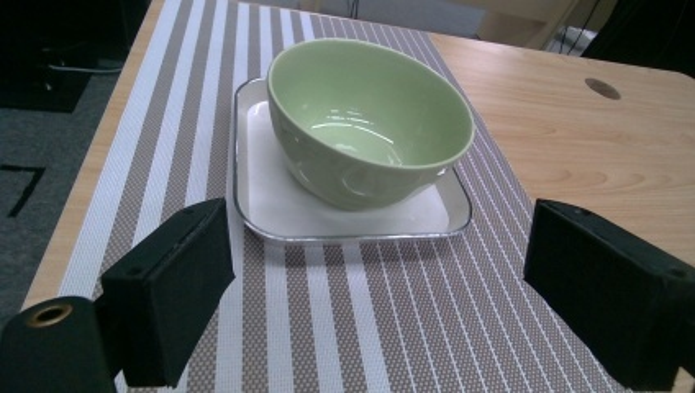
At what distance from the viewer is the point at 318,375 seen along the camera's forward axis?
0.165m

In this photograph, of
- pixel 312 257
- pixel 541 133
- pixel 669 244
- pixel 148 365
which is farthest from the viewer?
pixel 541 133

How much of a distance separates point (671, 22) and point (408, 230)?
153.1 centimetres

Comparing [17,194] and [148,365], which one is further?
[17,194]

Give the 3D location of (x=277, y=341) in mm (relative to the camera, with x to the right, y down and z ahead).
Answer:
(-33, 69, 170)

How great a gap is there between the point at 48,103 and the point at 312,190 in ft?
4.094

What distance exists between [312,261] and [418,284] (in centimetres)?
6.4

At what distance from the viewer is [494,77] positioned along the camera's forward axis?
0.414m

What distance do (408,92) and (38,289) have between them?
0.767 feet

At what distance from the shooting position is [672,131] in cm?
42.9

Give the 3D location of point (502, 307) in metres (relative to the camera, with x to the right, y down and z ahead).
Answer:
(0.092, 0.066, 0.212)

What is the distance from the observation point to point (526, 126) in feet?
1.169

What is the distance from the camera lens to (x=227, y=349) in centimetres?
16.3

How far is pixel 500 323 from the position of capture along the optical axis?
204 mm

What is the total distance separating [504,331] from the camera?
7.93 inches

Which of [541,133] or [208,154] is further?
[541,133]

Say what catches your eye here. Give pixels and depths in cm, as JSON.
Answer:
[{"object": "striped placemat", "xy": [345, 311], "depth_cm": 18.7}, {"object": "pale green bowl", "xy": [369, 123], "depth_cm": 26.6}, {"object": "small white square plate", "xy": [279, 203], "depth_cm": 22.2}]

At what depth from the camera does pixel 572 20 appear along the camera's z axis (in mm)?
1683
